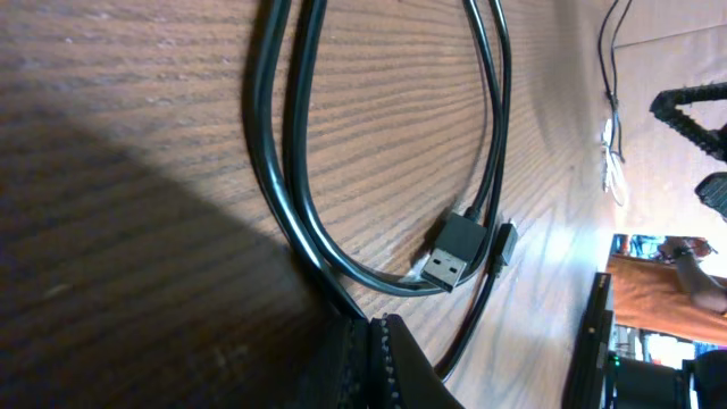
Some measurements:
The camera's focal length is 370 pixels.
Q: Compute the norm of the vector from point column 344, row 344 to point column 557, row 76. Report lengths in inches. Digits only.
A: 13
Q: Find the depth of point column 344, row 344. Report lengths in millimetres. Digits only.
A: 76
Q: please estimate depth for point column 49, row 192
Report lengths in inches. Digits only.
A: 2
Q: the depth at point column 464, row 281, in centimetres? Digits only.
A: 15
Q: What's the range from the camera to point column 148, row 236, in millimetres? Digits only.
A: 61
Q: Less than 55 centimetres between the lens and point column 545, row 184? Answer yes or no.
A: yes
